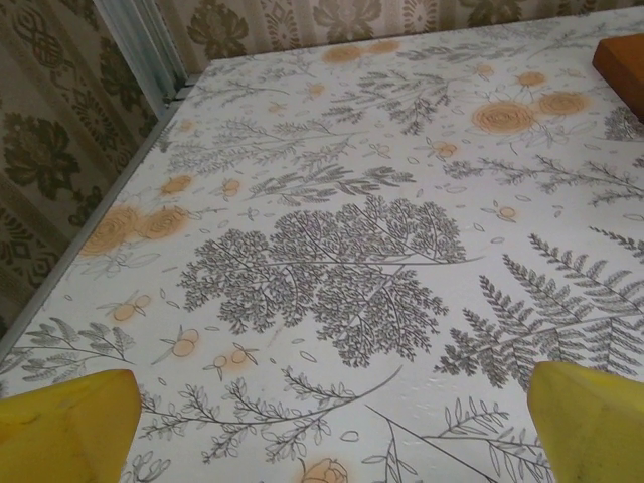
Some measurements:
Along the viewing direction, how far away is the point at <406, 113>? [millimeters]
Measured from the camera, the point at <406, 113> is 295 mm away.
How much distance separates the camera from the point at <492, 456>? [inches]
From where the picture was taken, the point at <492, 456> is about 5.5 in away.
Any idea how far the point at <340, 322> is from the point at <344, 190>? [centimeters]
The actual distance between the point at <340, 322> and the point at <344, 190> is close to 9.4 cm.
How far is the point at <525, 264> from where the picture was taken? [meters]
From the viewpoint of this photo, the point at <525, 264> is 0.190 m away.
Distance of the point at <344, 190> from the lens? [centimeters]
The point at <344, 190> appears at a camera distance of 24.9 cm.
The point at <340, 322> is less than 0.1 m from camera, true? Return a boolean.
False
